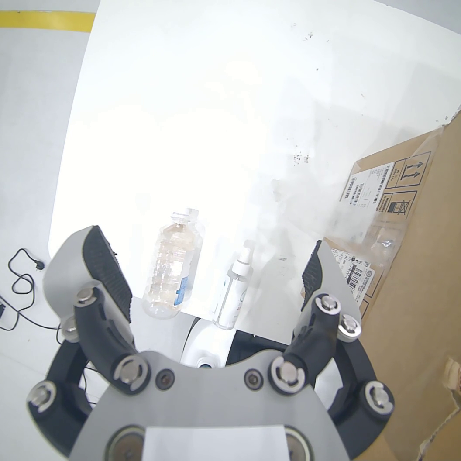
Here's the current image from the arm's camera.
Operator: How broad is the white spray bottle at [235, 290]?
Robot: For the white spray bottle at [235, 290], the width is 0.038 meters.
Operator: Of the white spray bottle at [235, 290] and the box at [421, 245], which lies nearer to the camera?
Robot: Between the white spray bottle at [235, 290] and the box at [421, 245], the one more in the foreground is the box.
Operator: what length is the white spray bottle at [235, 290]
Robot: The object referred to as the white spray bottle at [235, 290] is roughly 0.154 meters long.
